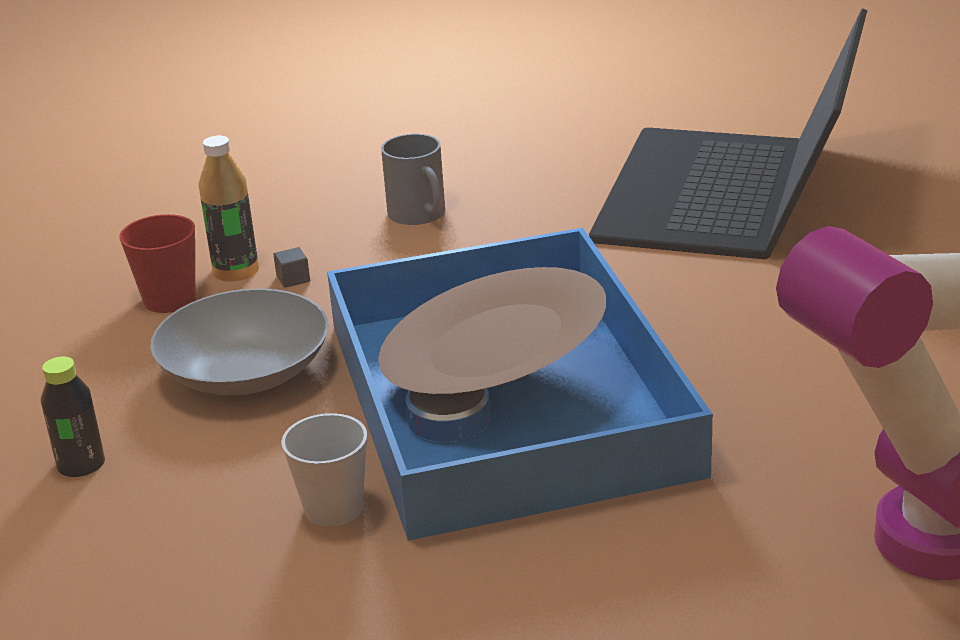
Which object has the greater depth, the cup at (162, 260) or the can at (448, 415)?

the cup

Which one is closer to the lens, the cube at (291, 267) or the point at (620, 413), in this image?

the point at (620, 413)

how far away is the point at (388, 471) from the camera in this shot
Report lengths in feet. A rough figure will do.

~5 ft

Find the depth of the laptop at (719, 181). Report lengths in feet. A rough figure will do.

~7 ft

Measured from the camera, is the point at (640, 305) farther than the point at (350, 438)?

yes

Range to the point at (909, 510)? Report lengths in feet. A rough figure will do.

~4 ft

